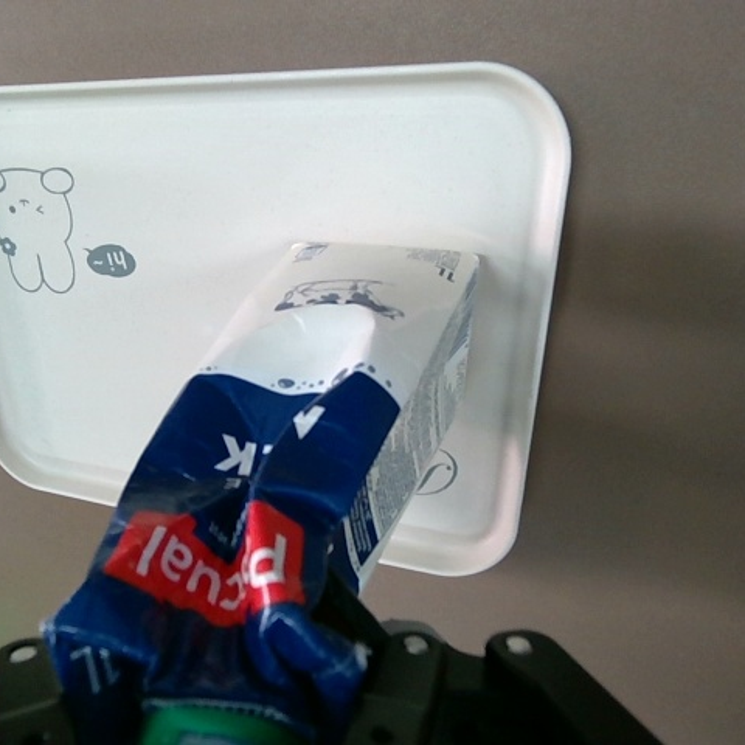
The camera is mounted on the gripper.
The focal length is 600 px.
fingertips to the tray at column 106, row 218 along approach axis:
0.138 m
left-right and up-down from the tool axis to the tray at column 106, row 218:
left 0.084 m; up 0.120 m
